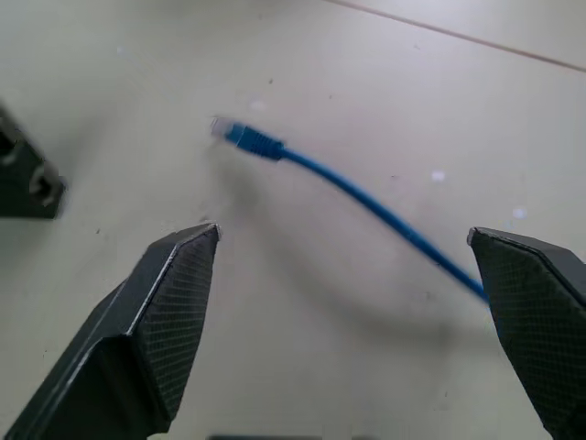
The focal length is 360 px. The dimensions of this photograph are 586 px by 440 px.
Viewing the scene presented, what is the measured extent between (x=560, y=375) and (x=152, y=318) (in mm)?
74

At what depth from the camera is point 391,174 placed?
0.511ft

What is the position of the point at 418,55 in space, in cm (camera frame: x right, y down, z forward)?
(7.4, -9.3, 20.4)

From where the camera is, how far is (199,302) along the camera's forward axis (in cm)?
8.5

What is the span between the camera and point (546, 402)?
6.8cm

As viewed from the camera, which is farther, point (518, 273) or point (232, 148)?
point (232, 148)

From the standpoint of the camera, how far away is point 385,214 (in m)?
0.142

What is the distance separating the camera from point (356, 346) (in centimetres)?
11.8

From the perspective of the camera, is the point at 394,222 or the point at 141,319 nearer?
the point at 141,319

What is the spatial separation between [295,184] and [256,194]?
0.017 metres

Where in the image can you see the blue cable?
[370, 203]

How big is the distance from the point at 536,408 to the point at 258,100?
0.162 metres

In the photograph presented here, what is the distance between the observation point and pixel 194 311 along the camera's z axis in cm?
8.1

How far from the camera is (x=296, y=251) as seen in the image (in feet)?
0.458

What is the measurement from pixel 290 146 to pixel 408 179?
5.5 cm

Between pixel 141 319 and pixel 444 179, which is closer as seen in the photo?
pixel 141 319

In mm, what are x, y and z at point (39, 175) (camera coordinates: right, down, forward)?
(-102, -18, 148)

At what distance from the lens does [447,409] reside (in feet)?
0.321
